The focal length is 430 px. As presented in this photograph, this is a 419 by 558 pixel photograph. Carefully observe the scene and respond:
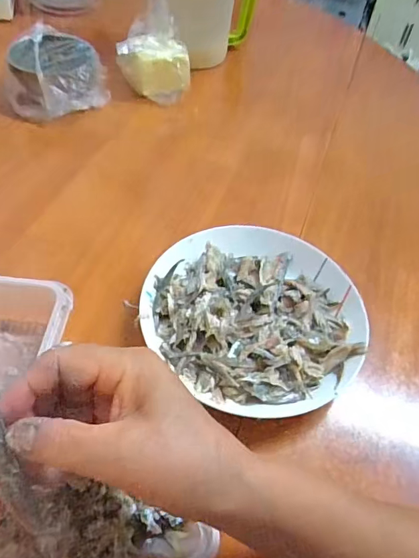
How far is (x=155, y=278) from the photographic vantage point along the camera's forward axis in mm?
413

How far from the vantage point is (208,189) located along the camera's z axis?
22.13 inches

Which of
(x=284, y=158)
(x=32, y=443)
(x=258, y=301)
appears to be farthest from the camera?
(x=284, y=158)

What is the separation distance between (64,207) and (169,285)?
19.3 cm

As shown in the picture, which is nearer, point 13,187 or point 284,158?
point 13,187

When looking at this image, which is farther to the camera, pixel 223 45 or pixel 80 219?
pixel 223 45

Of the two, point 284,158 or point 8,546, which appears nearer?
point 8,546

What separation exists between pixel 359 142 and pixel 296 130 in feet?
0.312

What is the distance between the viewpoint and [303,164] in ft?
2.011

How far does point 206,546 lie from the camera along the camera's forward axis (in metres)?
0.303

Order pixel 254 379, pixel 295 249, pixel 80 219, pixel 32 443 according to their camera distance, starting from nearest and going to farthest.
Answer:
pixel 32 443, pixel 254 379, pixel 295 249, pixel 80 219

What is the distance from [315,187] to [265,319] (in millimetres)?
258

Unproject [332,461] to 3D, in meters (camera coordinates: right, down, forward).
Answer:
(0.099, 0.147, 0.350)

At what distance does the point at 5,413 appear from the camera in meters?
0.217

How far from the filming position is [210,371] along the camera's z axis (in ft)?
1.181

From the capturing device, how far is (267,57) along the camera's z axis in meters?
0.830

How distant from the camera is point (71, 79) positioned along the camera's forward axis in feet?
1.940

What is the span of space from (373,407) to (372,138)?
0.448 m

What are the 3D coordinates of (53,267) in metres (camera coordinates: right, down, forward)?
(-0.161, -0.011, 0.451)

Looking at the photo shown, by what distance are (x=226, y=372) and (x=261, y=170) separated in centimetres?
33.2

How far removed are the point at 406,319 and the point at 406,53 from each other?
8.361ft

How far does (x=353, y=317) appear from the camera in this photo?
1.335 ft

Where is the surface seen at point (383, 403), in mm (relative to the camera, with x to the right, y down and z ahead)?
(154, 110, 383)
